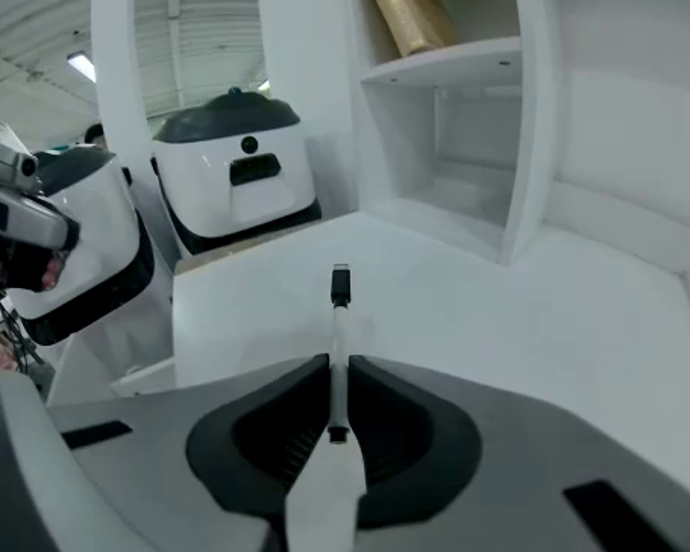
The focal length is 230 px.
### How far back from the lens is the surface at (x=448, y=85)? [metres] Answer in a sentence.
The distance from the camera to the surface at (x=448, y=85) is 0.352 metres.

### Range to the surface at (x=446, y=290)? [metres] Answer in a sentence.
From the lens, the surface at (x=446, y=290) is about 0.248 metres away.

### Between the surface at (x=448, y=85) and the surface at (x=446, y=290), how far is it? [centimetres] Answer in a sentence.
The surface at (x=446, y=290) and the surface at (x=448, y=85) sit about 43.0 centimetres from each other.

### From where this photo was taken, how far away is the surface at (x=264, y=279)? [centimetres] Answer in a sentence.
In camera coordinates, the surface at (x=264, y=279) has a depth of 29.2 centimetres.

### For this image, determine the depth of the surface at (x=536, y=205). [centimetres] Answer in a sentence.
From the lens, the surface at (x=536, y=205) is about 26.1 centimetres away.

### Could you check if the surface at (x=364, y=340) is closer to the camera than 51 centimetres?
yes

